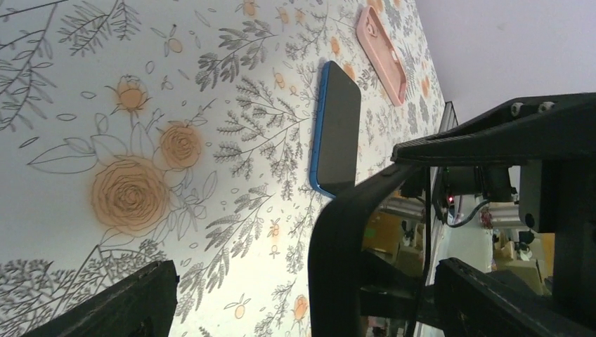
**What translation of the gripper, in its own frame, lands the fingertips on the phone case @ [373, 38]?**
4.1 in to the right; 2.2 in up; 16.5 in forward

